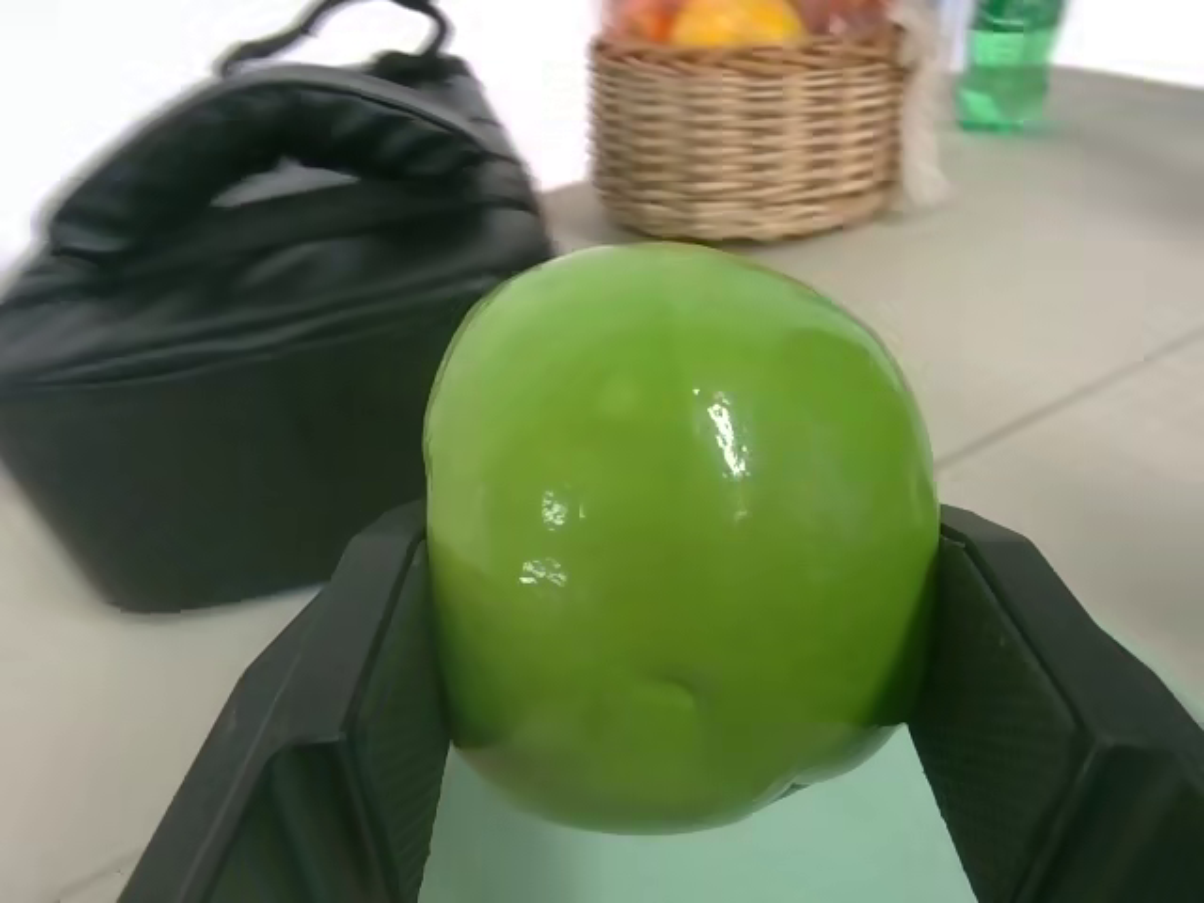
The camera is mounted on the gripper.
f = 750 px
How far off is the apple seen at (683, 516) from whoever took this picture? 6.9 centimetres.
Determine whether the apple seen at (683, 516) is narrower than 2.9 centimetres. No.
